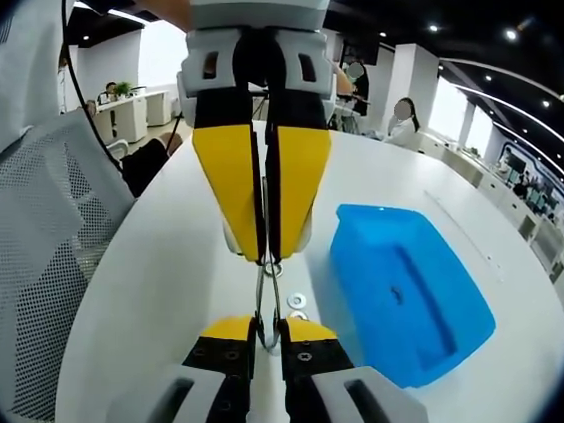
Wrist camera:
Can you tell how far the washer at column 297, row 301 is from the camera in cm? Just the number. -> 16.3
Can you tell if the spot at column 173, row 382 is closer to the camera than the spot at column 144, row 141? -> yes
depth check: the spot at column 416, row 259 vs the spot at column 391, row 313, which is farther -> spot at column 416, row 259
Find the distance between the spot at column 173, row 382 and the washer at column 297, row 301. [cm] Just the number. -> 13.2
